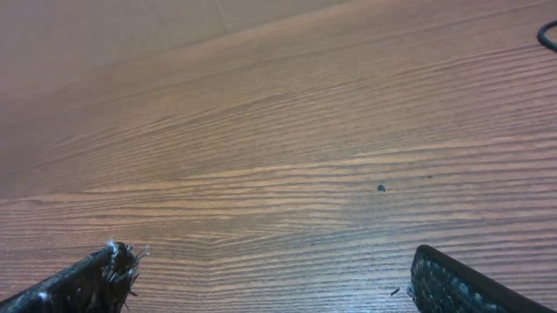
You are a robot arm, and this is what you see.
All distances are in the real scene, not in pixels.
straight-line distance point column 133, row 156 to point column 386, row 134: 297 mm
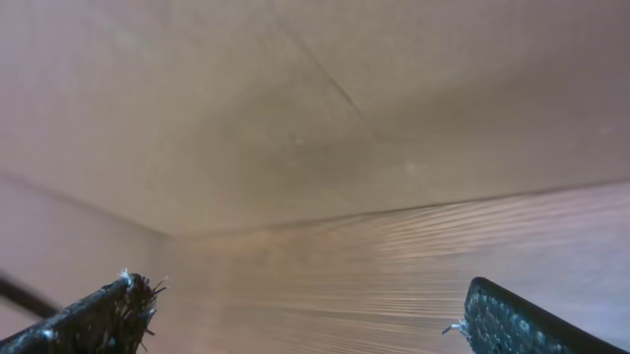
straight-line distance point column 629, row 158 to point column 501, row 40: 222 mm
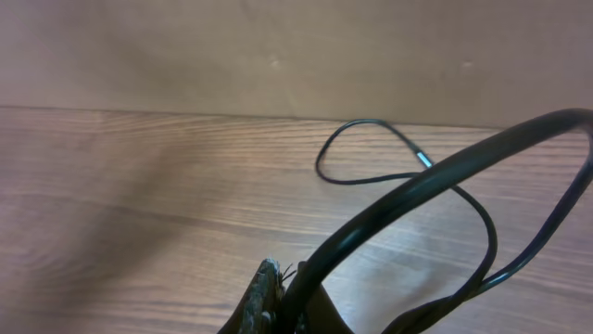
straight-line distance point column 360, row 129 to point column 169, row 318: 346 mm
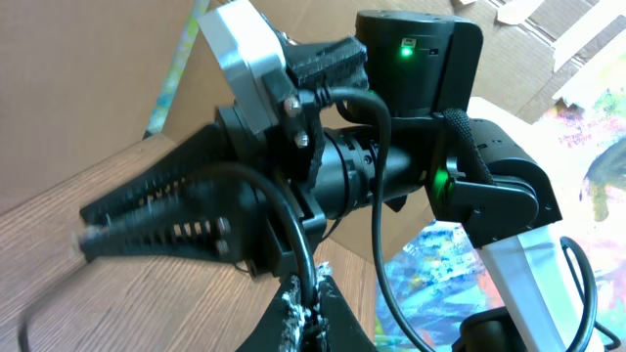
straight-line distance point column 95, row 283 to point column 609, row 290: 1328 mm
